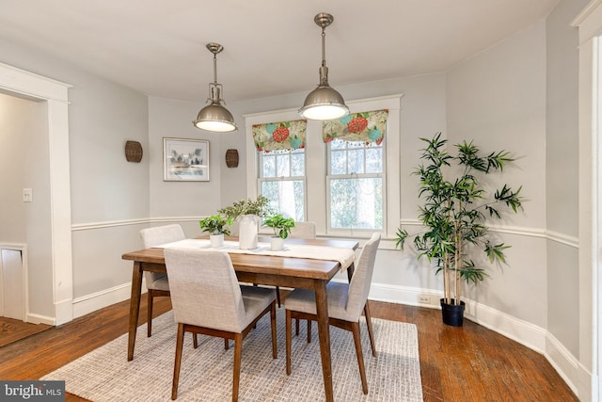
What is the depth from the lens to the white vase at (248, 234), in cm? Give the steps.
Edge pixels: (248, 214), (247, 250)
Actual size across the view: about 27.0 cm
Size in the image = sqrt((248 - 247)^2 + (250 - 214)^2) = 36 px
Focal length: about 280 px
Depth = focal length * actual size / size in the image = 280 * 27.0 / 36 = 210.0 cm
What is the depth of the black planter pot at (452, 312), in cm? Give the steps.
Edge pixels: (452, 298), (452, 326)
Actual size across the view: about 25.1 cm
Size in the image = 326 - 298 = 28 px
Depth = focal length * actual size / size in the image = 280 * 25.1 / 28 = 251.0 cm
